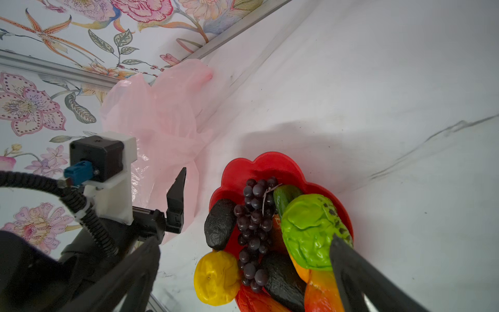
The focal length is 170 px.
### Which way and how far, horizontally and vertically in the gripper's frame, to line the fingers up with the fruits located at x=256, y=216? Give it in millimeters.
Shift 23 mm to the right and 114 mm down.

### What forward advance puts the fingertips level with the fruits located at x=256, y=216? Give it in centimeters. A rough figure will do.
About 13 cm along the axis.

